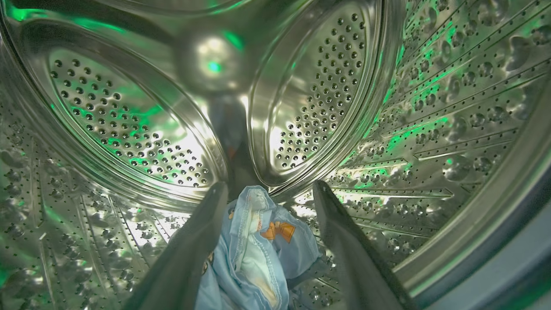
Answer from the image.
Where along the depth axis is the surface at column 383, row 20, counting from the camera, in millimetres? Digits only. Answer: 275
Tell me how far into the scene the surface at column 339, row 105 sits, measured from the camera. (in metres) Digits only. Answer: 0.347
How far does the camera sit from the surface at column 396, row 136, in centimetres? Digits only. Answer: 28.6
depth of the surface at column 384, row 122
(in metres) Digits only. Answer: 0.312
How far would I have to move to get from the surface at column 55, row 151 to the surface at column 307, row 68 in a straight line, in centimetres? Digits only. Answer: 36.6
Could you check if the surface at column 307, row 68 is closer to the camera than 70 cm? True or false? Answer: true
